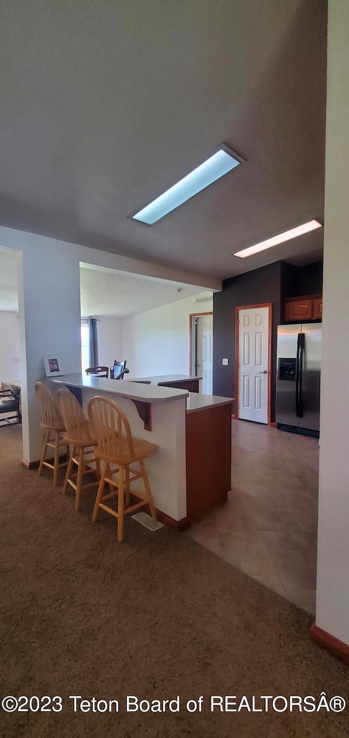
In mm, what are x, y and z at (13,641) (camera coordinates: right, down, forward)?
(-702, 1185, 1259)

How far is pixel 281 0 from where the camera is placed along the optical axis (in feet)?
4.09

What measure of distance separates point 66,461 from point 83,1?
334 cm

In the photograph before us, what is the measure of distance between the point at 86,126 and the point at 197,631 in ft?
8.93

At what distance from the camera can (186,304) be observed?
6699 mm

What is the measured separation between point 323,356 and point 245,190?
6.80ft

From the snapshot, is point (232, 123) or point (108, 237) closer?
point (232, 123)

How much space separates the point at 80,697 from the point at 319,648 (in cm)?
96

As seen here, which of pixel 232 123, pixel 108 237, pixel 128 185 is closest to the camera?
pixel 232 123

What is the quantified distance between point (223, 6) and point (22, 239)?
2372 millimetres

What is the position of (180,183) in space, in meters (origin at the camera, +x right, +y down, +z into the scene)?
(0.05, -1.56, 2.42)

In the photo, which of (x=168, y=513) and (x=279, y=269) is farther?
(x=279, y=269)

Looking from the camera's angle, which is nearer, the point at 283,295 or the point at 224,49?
the point at 224,49

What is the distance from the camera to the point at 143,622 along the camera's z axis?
1.34 metres

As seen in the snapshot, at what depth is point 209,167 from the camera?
7.48 feet

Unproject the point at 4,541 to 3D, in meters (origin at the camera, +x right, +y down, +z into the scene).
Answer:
(-1.13, 1.15, 1.93)

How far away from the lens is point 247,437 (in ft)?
13.9

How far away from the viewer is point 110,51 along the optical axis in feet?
4.41

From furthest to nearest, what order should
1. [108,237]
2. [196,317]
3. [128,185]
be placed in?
[196,317]
[108,237]
[128,185]

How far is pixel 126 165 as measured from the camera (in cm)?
207

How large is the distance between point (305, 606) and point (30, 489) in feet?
7.57

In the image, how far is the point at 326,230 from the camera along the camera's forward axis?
45.7 inches

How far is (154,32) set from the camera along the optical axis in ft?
4.23
